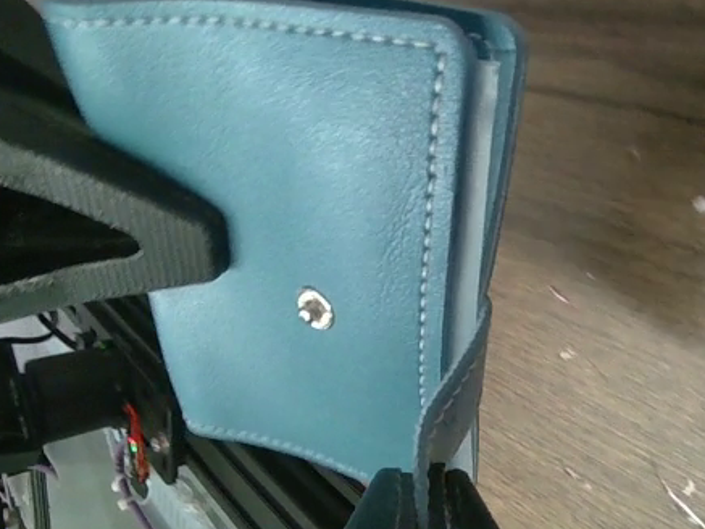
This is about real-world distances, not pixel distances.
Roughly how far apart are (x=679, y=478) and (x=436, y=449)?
0.108 meters

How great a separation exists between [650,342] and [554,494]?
0.064 metres

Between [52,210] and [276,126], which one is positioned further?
[52,210]

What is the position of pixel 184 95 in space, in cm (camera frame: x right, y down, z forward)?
(-2.7, -2.7, 10.5)

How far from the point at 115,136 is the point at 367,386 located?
6.7cm

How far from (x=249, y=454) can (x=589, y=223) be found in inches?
10.06

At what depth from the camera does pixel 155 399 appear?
442 mm

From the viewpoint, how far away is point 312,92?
0.318ft

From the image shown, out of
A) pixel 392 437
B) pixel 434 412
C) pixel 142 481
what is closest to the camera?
pixel 434 412

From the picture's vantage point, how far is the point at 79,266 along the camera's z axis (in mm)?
134

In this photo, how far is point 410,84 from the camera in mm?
88

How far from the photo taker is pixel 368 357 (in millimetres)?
121

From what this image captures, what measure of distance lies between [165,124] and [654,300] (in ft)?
0.416

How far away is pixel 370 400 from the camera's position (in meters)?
0.128

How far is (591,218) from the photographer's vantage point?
0.564ft

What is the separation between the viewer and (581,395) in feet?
0.597

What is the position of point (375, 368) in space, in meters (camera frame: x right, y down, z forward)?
(0.005, 0.020, 0.122)

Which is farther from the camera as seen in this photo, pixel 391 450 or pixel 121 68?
pixel 391 450

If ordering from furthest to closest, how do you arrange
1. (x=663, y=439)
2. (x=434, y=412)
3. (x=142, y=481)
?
(x=142, y=481) > (x=663, y=439) > (x=434, y=412)

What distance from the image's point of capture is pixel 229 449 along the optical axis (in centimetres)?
38.8

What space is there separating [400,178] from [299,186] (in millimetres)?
21

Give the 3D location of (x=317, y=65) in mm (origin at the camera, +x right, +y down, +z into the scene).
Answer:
(-5, -29, 94)
